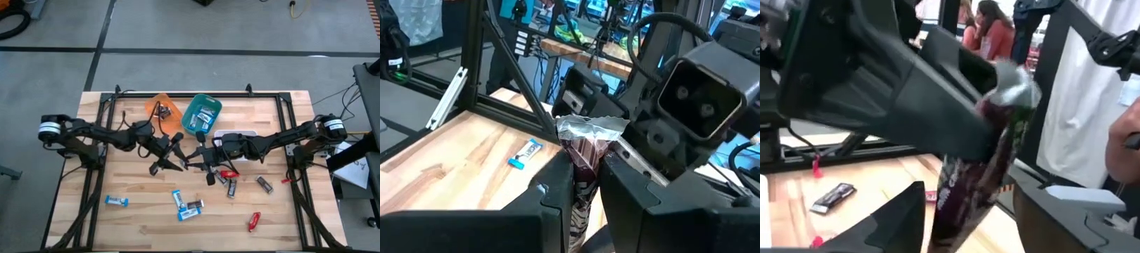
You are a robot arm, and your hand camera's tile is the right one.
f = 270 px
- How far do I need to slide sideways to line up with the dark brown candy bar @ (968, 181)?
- Left 0.3cm.
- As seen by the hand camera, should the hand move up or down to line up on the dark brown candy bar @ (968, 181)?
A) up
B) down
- A)
